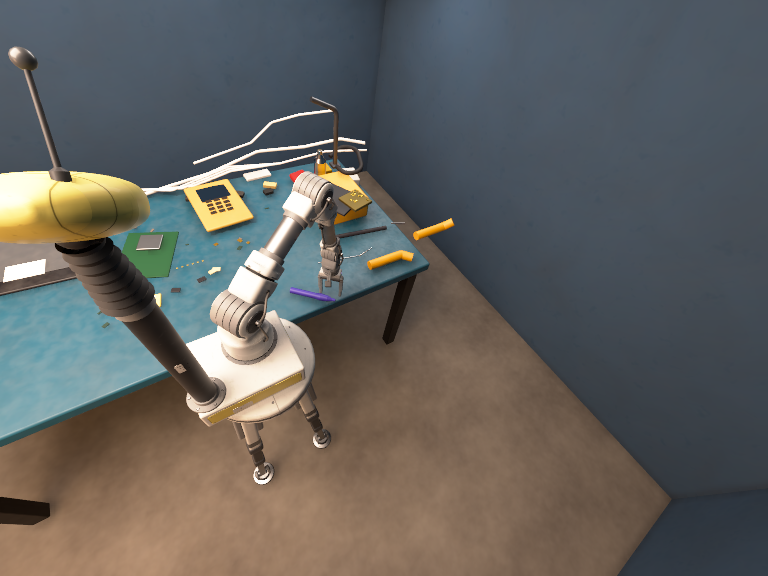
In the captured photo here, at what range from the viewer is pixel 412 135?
2549mm

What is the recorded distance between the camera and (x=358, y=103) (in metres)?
2.74

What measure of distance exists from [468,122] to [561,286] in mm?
1180

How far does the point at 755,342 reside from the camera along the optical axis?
1.27 metres

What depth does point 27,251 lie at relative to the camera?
4.215ft

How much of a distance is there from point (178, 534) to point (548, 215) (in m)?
2.40

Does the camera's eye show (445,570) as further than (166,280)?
Yes

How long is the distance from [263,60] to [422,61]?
1071 millimetres

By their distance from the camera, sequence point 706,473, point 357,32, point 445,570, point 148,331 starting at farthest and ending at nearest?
point 357,32 → point 706,473 → point 445,570 → point 148,331

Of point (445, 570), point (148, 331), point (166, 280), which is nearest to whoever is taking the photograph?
point (148, 331)

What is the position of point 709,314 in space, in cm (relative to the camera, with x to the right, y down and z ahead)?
(138.5, 11.3, 136.5)

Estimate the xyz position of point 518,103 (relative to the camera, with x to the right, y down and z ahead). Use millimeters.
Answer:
(729, -1000, 1739)

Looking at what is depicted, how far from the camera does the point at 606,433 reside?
1.97 meters

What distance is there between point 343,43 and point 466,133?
1.16 m

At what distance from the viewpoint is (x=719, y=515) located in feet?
4.76

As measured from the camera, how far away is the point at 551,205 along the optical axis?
1.78m

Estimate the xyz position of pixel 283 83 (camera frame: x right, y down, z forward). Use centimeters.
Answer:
(-72.4, -147.4, 231.2)

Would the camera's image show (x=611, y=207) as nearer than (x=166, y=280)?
No

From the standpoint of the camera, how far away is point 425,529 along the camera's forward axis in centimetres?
154.7

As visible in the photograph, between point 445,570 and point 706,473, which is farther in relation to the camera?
point 706,473

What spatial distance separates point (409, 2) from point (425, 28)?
0.23 m

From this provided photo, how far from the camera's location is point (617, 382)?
5.982 feet

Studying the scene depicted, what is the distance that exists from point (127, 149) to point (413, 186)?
204.4 centimetres
